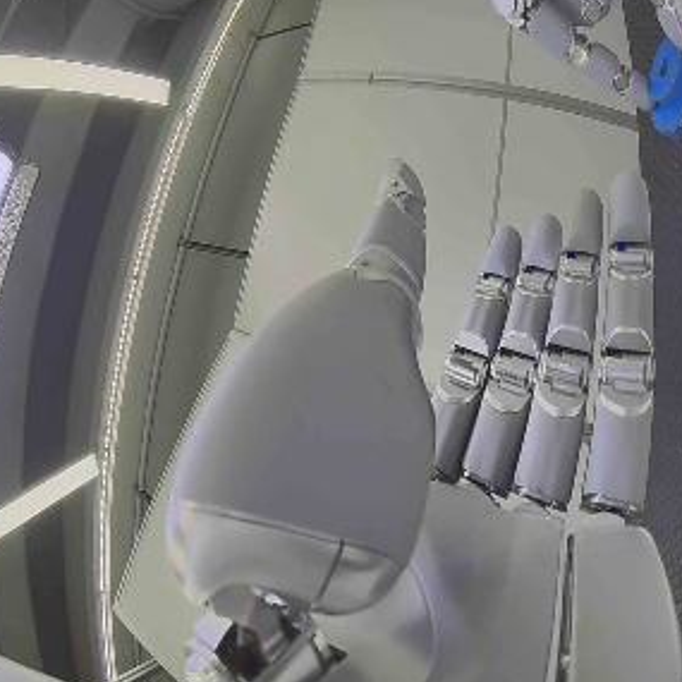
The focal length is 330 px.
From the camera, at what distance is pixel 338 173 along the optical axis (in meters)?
1.19

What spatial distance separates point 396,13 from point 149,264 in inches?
74.40

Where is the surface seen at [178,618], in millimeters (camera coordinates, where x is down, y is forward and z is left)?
(632, 769, 476)

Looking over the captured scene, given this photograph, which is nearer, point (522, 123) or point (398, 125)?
point (522, 123)

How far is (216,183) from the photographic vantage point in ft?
7.02

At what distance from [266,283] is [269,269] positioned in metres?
0.05

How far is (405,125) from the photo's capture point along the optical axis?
107.3 cm

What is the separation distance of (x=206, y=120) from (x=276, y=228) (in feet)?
4.54

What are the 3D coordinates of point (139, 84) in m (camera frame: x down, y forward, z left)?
(-0.854, 1.127, 0.927)

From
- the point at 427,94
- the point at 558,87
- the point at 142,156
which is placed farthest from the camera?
the point at 142,156

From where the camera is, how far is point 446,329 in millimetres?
1030

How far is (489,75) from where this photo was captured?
0.92 m

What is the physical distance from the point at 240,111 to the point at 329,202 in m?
1.41

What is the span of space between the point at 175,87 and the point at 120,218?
0.74m

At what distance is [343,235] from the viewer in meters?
1.18

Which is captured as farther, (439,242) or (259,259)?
(259,259)

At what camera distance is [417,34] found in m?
1.02

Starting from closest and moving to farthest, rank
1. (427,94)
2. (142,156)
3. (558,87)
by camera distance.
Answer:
1. (558,87)
2. (427,94)
3. (142,156)

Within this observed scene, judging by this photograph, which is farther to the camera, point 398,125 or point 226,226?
point 226,226

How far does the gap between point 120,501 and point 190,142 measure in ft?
6.66

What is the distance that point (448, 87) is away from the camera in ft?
3.26

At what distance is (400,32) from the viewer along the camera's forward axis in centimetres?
105.3

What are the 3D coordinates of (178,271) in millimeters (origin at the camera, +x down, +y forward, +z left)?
(-365, 2172, 1165)
